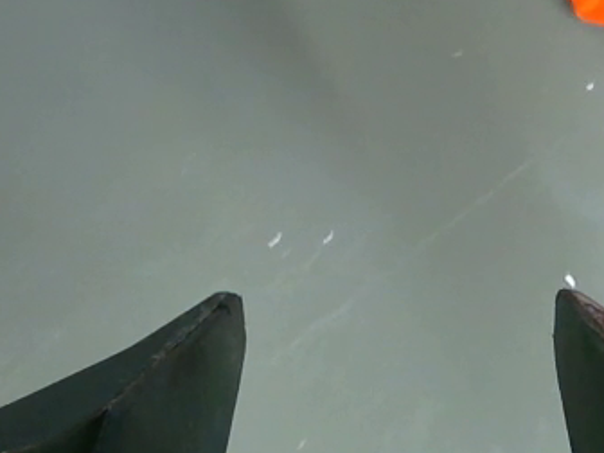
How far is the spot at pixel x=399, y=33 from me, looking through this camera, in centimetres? About 26 cm.
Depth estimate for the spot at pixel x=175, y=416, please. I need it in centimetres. 11 cm, roughly.
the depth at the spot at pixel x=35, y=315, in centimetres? The spot at pixel x=35, y=315 sits about 26 cm away.
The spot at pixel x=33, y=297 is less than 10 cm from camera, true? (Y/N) N
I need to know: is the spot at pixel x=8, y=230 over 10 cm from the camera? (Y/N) Y
